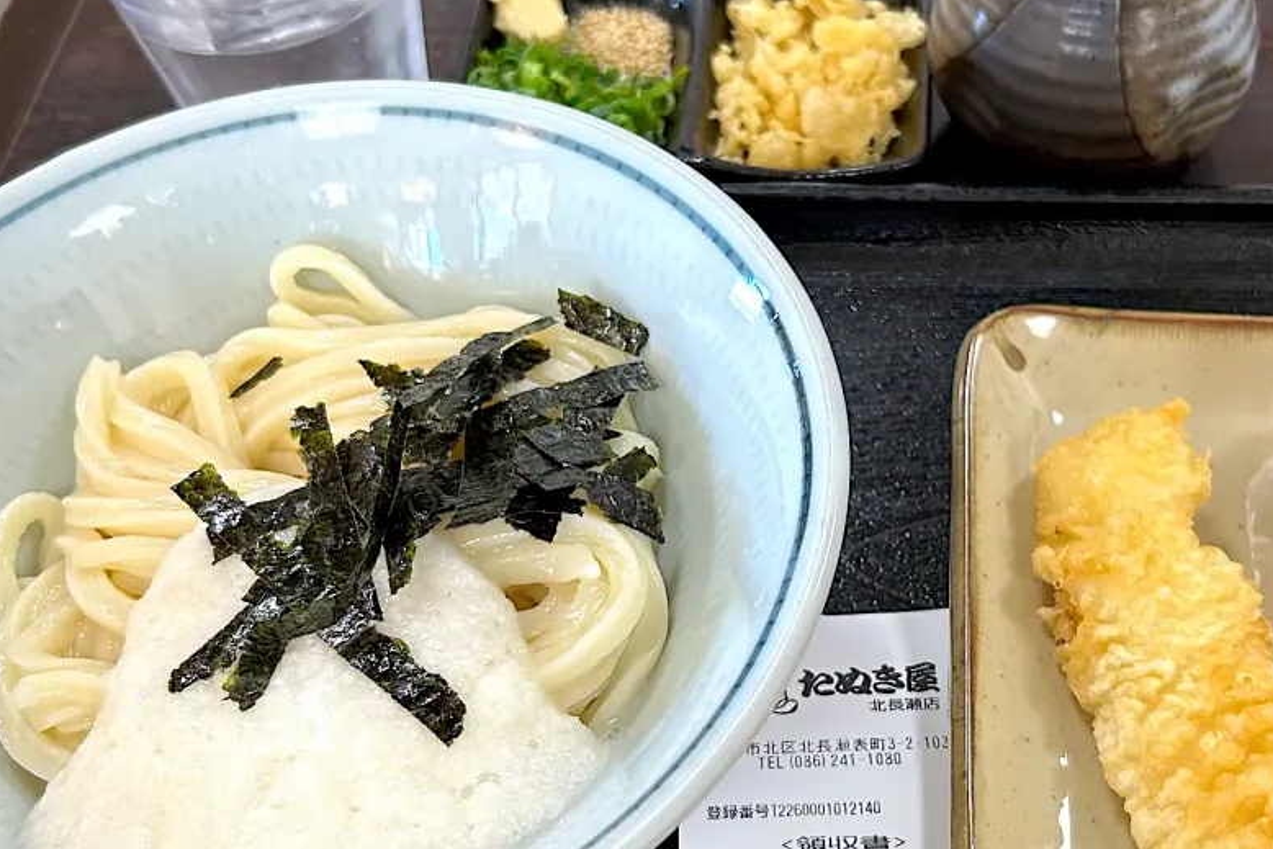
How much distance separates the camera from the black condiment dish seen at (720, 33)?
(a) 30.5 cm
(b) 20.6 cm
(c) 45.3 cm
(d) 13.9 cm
c
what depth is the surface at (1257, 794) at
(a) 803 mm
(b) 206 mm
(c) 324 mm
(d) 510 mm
c
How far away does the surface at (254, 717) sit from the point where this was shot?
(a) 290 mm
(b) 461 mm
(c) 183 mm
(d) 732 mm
a
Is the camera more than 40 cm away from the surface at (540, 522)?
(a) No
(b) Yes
a
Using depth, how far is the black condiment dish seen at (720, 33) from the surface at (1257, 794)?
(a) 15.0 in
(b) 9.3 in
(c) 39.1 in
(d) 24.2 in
b
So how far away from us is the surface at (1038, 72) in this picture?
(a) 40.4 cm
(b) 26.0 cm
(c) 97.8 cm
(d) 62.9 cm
a
